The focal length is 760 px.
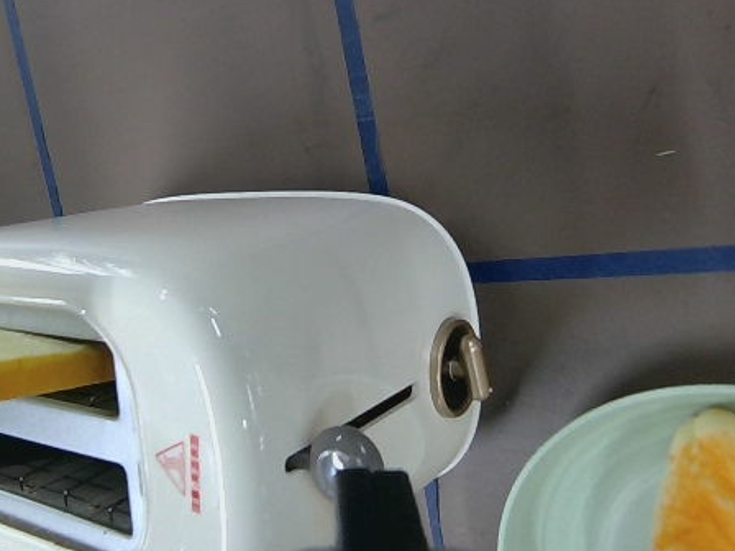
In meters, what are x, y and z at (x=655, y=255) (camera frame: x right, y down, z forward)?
(0.112, -0.008, 0.306)

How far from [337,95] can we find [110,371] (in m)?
0.17

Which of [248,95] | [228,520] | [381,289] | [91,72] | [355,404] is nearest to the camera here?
[228,520]

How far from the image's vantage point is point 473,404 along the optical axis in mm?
330

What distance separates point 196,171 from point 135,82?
0.06 meters

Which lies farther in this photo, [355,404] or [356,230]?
[356,230]

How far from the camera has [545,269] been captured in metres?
0.33

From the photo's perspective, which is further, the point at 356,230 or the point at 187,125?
the point at 187,125

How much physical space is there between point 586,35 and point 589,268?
0.09 meters

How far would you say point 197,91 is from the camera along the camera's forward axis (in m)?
0.40

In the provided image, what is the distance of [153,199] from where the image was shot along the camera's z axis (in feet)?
1.45

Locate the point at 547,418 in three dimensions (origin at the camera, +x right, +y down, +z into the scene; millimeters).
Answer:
(79, 63, 348)

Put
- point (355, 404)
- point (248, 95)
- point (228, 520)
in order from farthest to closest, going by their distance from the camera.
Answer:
point (248, 95)
point (355, 404)
point (228, 520)

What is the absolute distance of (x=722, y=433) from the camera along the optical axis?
11.27 inches

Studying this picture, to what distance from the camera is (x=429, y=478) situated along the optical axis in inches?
12.40

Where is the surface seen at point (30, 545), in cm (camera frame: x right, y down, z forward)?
(-12.6, 10.1, 28.2)

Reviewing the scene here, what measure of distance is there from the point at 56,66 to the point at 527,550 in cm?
37.8

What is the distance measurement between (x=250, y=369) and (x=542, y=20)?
0.18 m

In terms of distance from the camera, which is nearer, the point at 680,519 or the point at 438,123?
the point at 680,519

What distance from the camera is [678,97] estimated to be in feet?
0.94

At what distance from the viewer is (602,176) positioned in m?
0.31

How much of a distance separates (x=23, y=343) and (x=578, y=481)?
0.765 ft

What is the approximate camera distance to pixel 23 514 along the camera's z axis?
29.0 centimetres
